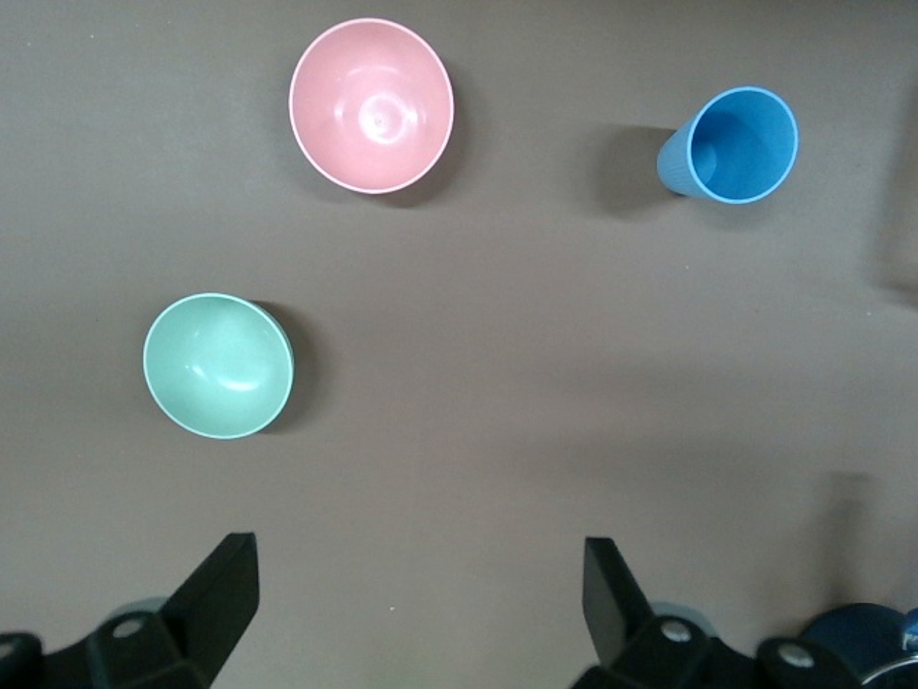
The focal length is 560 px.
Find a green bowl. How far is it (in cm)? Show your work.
Pixel: (218, 358)
Edges: (218, 294), (218, 438)
Size in the image = 438 - 294 = 144 px
Actual size: about 13.4 cm
Distance from the camera = focal length * actual size / size in the image = 560 * 13.4 / 144 = 52.1 cm
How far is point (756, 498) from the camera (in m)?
0.57
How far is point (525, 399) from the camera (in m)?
0.56
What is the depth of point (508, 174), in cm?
51.5
